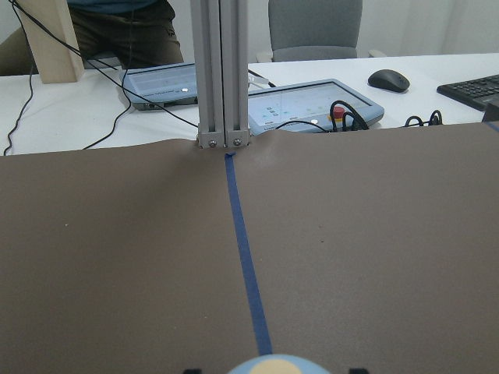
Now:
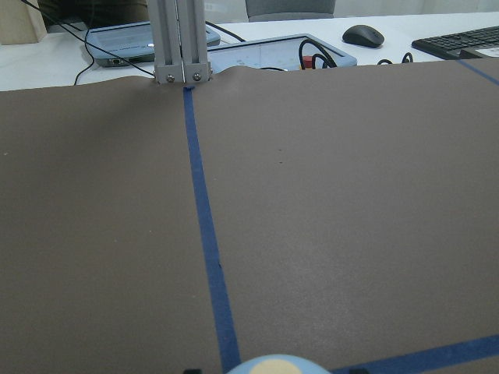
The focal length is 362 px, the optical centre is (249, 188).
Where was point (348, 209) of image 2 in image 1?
[389, 299]
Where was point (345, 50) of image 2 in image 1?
[371, 96]
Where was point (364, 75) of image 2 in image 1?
[393, 139]
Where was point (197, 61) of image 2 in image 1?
[238, 127]
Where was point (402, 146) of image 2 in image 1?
[437, 226]
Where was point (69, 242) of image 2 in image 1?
[132, 326]
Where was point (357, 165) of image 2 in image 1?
[394, 247]
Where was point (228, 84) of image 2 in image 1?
[265, 148]
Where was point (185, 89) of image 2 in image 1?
[227, 155]
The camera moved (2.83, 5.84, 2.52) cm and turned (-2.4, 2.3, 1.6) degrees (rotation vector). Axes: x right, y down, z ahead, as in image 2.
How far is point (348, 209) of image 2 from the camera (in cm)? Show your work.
Same point in image 1: (389, 299)
Lens distortion: small
With the camera's turn undone = (389, 299) rotated by (2.4, -2.3, -1.6) degrees = (374, 278)
Disparity in y = 278 - 209 = 69 px
Pixels from centre = 278 - 188 = 90 px
Depth = (focal length * move down - pixels from centre * move ahead) / disparity = (362 * 5.84 - 90 * 2.52) / 69 = (2114.08 - 226.8) / 69 = 1887.28 / 69 = 27.4 cm
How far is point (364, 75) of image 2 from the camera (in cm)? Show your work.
Same point in image 1: (393, 139)
Lens distortion: small
With the camera's turn undone = (393, 139) rotated by (2.4, -2.3, -1.6) degrees = (376, 121)
Disparity in y = 121 - 75 = 46 px
Pixels from centre = 121 - 188 = -67 px
Depth = (focal length * move down - pixels from centre * move ahead) / disparity = (362 * 5.84 - (-67) * 2.52) / 46 = (2114.08 - (-168.84)) / 46 = 2282.92 / 46 = 49.6 cm
